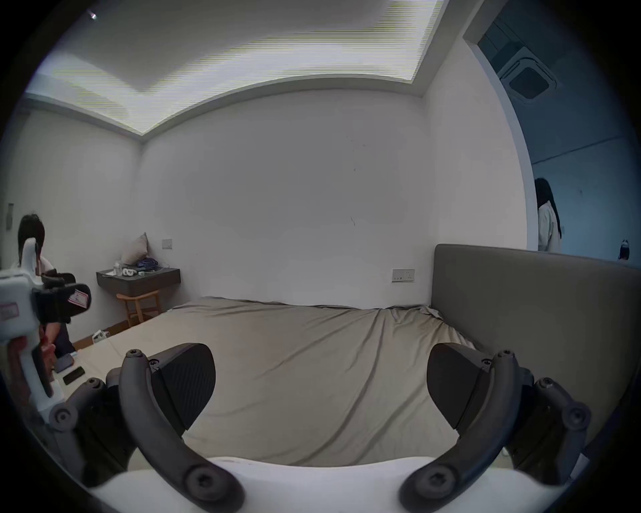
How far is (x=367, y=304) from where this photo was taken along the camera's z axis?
1.407 m

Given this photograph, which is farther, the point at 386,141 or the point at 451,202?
the point at 386,141

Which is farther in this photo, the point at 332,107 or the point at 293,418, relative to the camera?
the point at 332,107

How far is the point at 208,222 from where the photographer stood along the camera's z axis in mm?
1477

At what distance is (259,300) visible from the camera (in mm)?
1495

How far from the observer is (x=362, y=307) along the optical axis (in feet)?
4.637

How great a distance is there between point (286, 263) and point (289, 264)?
23 mm

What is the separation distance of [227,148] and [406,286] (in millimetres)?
1916

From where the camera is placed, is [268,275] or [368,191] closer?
[368,191]

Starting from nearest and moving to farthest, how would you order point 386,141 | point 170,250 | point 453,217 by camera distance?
1. point 453,217
2. point 386,141
3. point 170,250

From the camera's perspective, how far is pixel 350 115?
1270mm

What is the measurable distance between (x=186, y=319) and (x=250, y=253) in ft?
2.320

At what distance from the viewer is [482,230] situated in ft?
2.570

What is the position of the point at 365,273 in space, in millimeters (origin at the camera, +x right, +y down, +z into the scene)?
(338, 124, 1385)

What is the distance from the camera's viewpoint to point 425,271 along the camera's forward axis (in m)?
1.332

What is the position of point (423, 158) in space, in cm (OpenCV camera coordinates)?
(82.2, -79.1, 124.6)

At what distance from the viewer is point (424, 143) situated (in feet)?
4.035

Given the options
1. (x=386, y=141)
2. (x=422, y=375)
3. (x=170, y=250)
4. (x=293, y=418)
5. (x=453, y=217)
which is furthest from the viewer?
(x=170, y=250)

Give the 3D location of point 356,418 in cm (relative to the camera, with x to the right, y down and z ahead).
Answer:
(10.7, 48.3, 42.9)

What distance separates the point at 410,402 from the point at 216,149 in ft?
7.064

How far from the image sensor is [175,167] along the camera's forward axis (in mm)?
1463

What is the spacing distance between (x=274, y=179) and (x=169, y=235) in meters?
1.257

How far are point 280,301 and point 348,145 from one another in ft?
4.422
